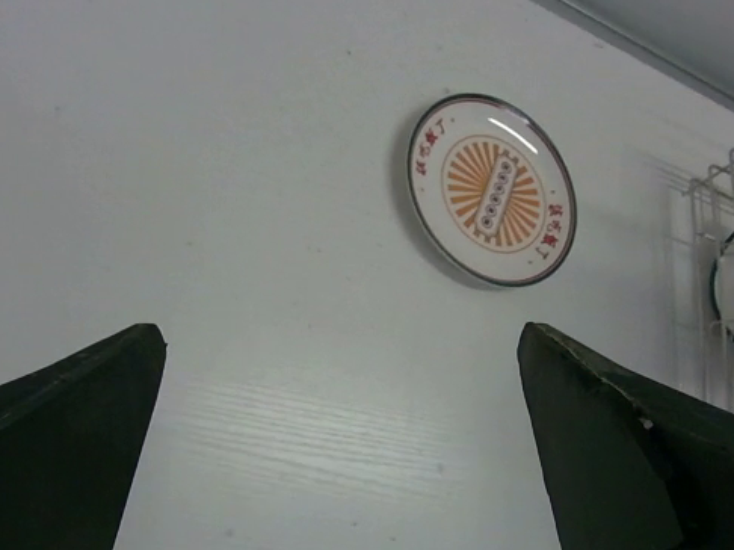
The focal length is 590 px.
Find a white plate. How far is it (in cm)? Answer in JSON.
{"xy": [493, 194], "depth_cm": 50.4}
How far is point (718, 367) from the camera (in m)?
0.58
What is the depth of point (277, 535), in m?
0.37
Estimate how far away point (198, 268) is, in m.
0.39
